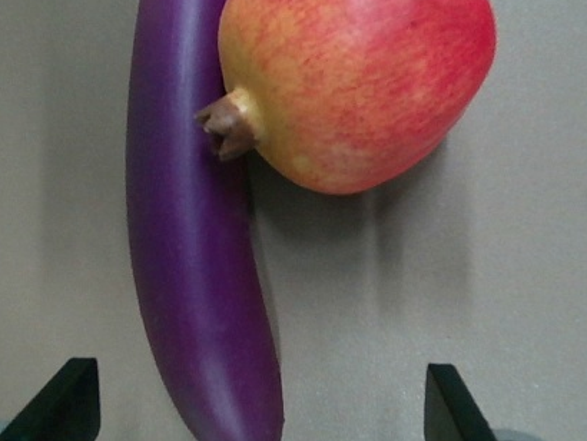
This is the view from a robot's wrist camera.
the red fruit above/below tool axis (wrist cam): 10 cm up
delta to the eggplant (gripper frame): 2 cm to the left, then 5 cm up, then 1 cm forward
